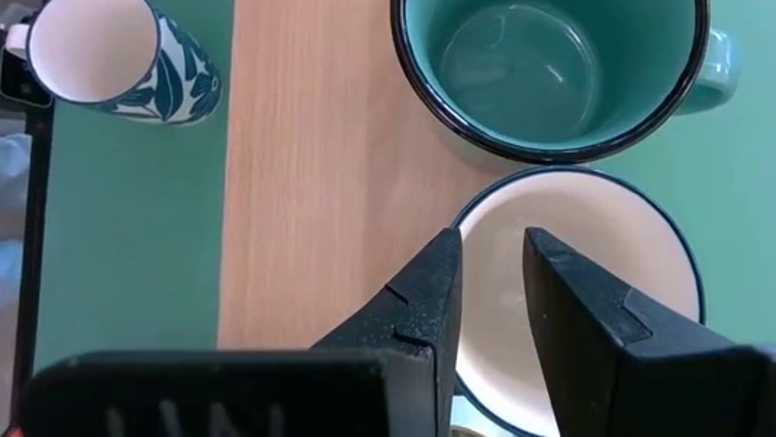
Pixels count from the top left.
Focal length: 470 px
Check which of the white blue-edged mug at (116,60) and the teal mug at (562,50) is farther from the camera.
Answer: The white blue-edged mug.
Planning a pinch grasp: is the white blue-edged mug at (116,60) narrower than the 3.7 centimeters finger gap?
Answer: No.
